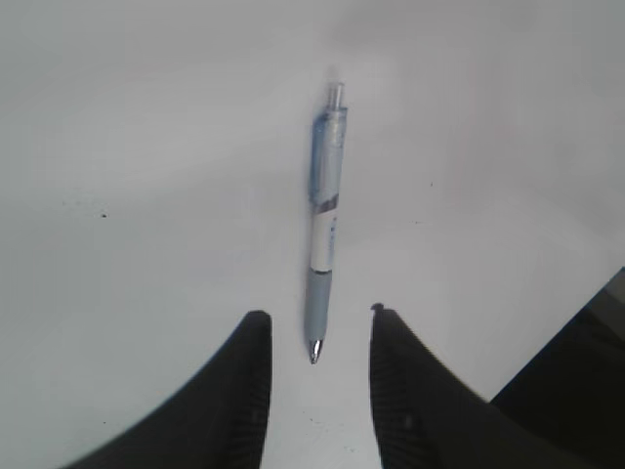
Q1. Using the camera on my hand, how far up or down is the pen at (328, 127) from where I point?
A1. 3.1 centimetres up

Q2. Give the lateral move that would center the gripper on the pen.
A2. 0.4 centimetres right

Q3. Advance the TCP 27 centimetres along its approach direction: would it remain short of the pen?
A3. no

